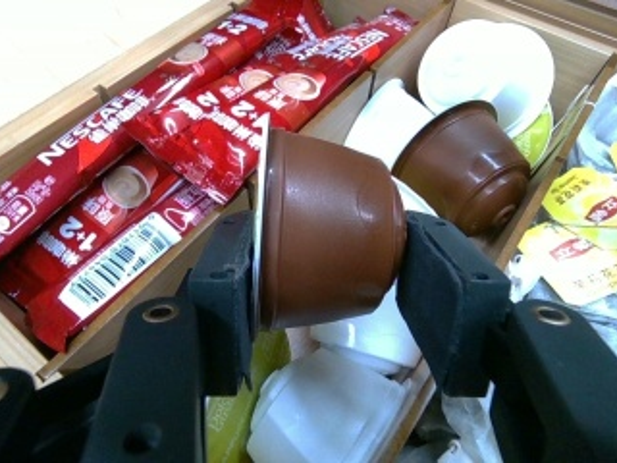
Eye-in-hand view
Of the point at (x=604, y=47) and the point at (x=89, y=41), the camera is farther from the point at (x=89, y=41).
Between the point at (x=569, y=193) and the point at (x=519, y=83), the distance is 4.6 centimetres.
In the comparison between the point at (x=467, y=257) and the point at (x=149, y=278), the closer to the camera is the point at (x=467, y=257).
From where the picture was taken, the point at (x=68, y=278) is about 10.5 centimetres away.
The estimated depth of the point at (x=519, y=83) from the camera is 16.1 centimetres.
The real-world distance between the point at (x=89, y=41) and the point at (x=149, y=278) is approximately 24.2 centimetres.
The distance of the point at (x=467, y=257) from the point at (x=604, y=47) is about 14.9 centimetres.
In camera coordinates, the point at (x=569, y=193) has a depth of 15.0 centimetres.
